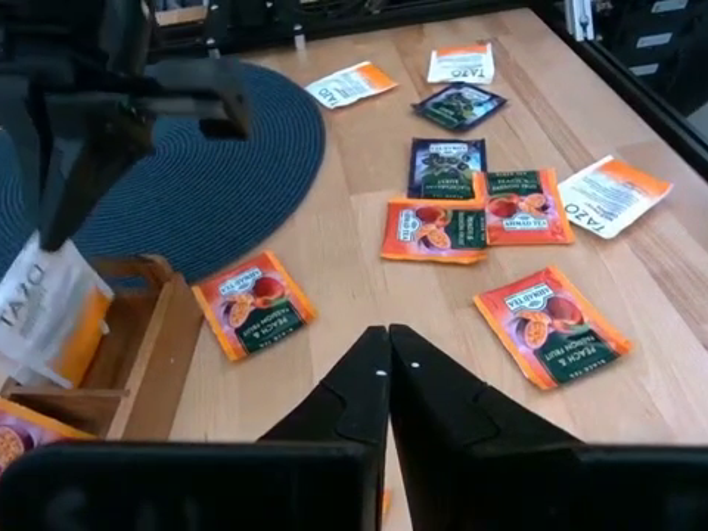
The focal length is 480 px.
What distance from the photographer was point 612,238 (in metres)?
0.35

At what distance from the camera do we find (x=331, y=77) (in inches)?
20.94

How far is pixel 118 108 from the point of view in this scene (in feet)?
0.77

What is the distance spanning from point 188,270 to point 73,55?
16.5 centimetres

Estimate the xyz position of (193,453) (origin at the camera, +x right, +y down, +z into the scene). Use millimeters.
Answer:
(-12, 14, 34)

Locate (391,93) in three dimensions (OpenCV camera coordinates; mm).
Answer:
(39, -181, 506)

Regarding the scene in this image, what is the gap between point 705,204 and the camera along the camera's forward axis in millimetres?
366

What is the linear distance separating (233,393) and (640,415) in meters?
0.23

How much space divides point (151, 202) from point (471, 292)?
28.1cm

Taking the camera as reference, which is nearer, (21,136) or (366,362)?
(366,362)

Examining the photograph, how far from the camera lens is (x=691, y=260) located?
0.33m

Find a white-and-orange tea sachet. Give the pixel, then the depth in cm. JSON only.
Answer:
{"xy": [43, 307], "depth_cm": 26.1}

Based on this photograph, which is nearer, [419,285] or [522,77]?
[419,285]

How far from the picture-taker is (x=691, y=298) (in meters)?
0.31

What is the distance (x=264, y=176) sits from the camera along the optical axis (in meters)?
0.43

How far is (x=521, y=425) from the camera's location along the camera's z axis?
0.210 ft

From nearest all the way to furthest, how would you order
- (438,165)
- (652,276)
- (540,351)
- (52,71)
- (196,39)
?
1. (52,71)
2. (540,351)
3. (652,276)
4. (438,165)
5. (196,39)

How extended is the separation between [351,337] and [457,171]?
0.18m
